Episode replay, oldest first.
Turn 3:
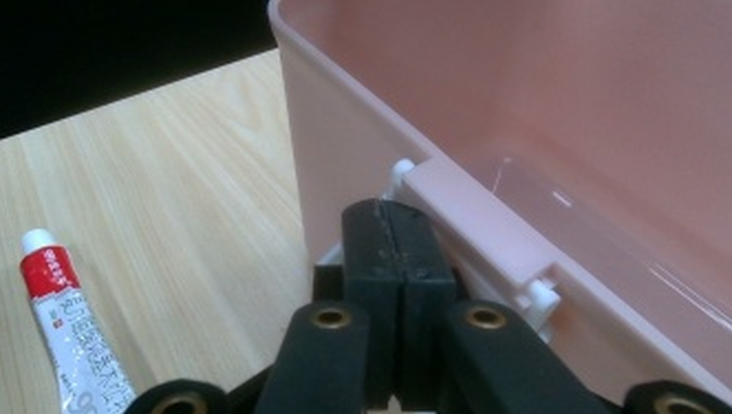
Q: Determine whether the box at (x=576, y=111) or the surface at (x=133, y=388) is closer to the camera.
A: surface at (x=133, y=388)
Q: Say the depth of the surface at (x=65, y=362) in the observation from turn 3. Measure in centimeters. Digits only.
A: 18.2
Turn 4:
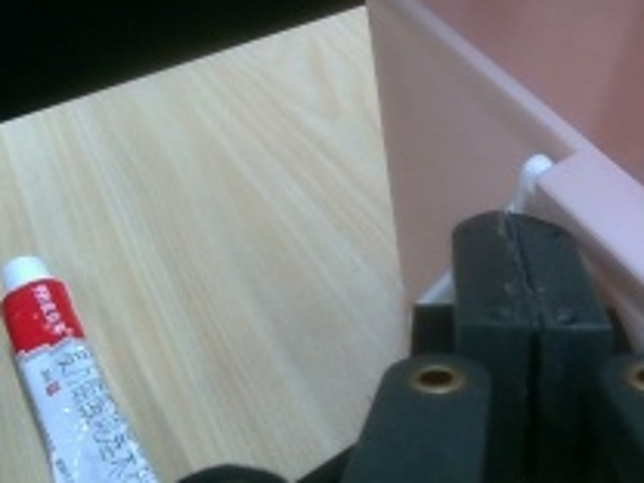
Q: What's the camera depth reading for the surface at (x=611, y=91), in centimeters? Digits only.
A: 23.8
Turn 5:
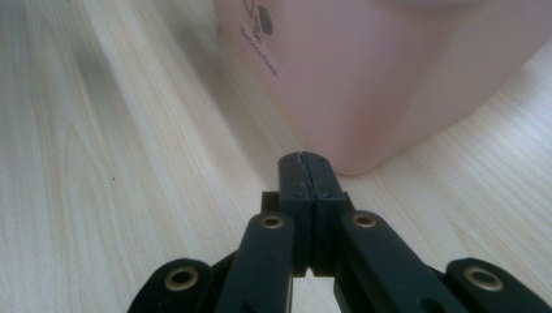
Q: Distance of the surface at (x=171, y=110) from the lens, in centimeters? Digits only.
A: 21.8
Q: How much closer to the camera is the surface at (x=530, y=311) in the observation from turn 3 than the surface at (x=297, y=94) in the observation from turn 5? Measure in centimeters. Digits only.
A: 10.2
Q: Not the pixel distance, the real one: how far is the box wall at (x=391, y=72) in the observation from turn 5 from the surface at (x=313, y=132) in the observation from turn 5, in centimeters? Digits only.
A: 8.4
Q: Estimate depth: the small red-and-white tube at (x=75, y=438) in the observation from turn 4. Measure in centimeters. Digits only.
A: 20.7
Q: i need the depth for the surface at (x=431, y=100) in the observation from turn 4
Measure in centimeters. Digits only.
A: 13.0
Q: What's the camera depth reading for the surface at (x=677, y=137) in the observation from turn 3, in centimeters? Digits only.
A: 21.9
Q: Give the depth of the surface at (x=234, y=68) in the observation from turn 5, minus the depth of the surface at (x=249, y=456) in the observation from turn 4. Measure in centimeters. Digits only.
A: 3.4
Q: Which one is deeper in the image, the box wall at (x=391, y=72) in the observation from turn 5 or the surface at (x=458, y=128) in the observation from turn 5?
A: surface at (x=458, y=128) in the observation from turn 5
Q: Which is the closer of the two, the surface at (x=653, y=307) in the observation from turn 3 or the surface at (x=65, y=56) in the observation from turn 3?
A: surface at (x=653, y=307) in the observation from turn 3
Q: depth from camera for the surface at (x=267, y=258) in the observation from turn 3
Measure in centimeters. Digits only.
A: 23.4
